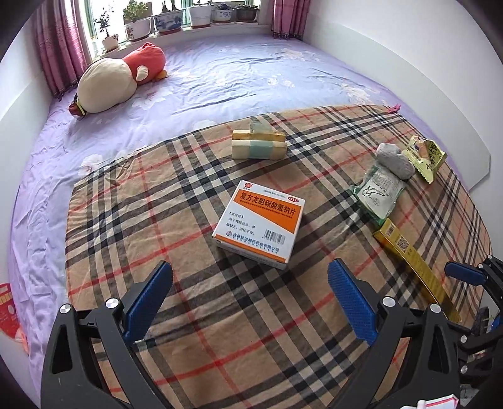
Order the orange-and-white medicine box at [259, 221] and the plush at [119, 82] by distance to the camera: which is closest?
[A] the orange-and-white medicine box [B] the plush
[A]
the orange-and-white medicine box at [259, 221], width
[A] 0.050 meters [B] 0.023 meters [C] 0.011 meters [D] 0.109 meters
[A]
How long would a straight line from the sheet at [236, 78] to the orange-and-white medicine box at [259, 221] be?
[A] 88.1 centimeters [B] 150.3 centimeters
[A]
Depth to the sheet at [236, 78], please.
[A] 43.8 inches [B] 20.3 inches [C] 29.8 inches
[C]
